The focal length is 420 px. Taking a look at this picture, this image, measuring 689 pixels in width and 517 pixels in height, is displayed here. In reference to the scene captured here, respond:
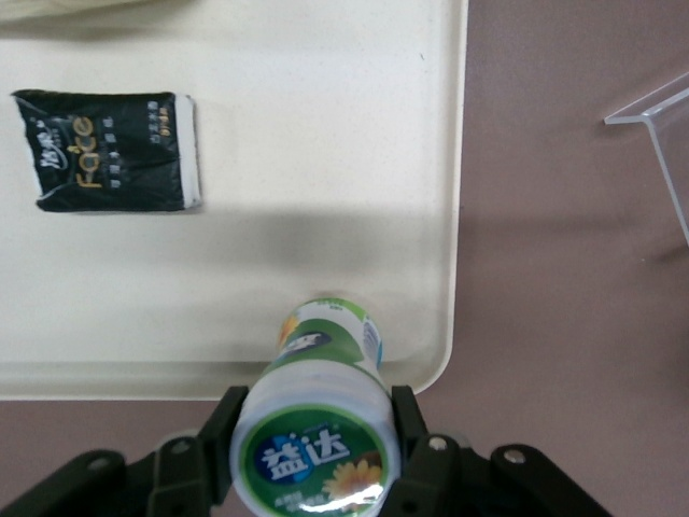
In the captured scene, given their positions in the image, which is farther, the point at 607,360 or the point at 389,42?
the point at 607,360

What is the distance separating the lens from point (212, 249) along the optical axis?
227mm

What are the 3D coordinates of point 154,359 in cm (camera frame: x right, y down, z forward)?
(-11.5, 5.9, 24.4)

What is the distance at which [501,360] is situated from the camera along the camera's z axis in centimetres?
24.3

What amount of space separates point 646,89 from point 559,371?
6.19 inches

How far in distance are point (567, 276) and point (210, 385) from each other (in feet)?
0.70

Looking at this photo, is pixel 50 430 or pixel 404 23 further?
pixel 50 430

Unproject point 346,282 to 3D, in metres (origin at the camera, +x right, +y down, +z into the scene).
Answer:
(-0.002, 0.013, 0.231)

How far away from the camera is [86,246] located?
8.95 inches

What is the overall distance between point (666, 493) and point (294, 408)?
28.1 centimetres

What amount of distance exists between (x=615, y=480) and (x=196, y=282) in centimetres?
28.7

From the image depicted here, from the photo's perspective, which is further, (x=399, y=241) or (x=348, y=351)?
(x=399, y=241)

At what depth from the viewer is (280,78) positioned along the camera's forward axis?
0.20m

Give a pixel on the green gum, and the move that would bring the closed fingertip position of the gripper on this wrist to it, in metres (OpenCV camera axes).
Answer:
(319, 432), offset (0.001, -0.001, -0.031)

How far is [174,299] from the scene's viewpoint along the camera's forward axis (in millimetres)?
235

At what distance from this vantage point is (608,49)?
0.657ft

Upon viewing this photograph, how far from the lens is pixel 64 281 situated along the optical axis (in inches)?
9.17

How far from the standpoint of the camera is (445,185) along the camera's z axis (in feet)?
0.71
